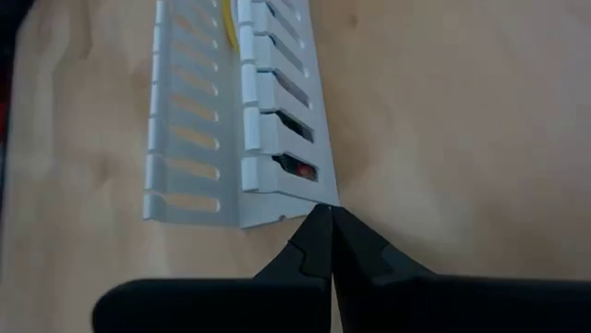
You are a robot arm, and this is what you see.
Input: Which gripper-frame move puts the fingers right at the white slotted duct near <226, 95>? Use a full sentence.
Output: The displacement from the fingertips to the white slotted duct near <226, 95> in the end-effector frame is 4.7 centimeters to the left, 3.6 centimeters up and 6.0 centimeters forward.
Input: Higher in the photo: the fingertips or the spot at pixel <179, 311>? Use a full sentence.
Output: In the photo, the fingertips appear higher than the spot at pixel <179, 311>.
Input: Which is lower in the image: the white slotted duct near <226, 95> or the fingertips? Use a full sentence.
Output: The fingertips are lower in the image.
